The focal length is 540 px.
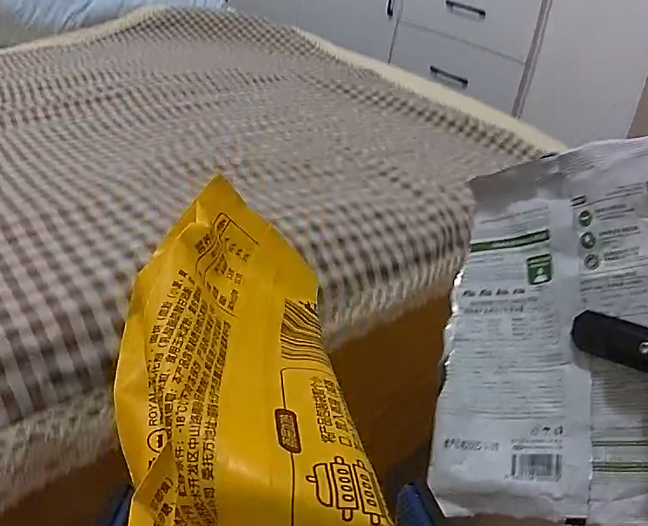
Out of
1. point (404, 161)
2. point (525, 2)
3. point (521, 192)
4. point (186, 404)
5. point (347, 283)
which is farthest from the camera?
point (525, 2)

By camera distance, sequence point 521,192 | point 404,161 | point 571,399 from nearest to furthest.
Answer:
1. point 571,399
2. point 521,192
3. point 404,161

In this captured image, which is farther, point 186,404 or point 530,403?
point 530,403

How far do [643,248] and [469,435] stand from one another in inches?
4.58

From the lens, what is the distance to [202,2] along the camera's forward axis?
3.416 feet

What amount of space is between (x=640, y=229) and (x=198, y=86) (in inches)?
21.51

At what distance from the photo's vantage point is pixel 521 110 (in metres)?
1.285

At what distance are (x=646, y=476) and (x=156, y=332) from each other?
0.197 m

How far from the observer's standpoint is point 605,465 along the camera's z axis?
19.3cm

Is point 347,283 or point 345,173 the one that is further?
point 345,173

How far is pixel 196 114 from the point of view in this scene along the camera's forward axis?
0.543m

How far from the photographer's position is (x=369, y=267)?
0.362m

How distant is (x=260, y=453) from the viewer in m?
0.098

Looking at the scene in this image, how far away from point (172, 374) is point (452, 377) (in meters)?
0.168

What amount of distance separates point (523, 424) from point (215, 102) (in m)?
0.490

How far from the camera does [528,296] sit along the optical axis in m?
0.244

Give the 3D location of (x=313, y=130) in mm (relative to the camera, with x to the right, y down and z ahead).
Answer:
(-9, -138, 546)

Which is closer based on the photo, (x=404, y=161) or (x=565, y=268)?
(x=565, y=268)

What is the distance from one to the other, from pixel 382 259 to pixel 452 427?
15.9 centimetres

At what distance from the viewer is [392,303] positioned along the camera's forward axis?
372 mm

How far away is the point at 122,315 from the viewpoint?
0.244m

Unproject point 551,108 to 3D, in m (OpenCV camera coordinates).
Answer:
(0.570, -0.404, 1.226)

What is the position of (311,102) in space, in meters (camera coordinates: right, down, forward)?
(-0.012, -0.199, 0.641)
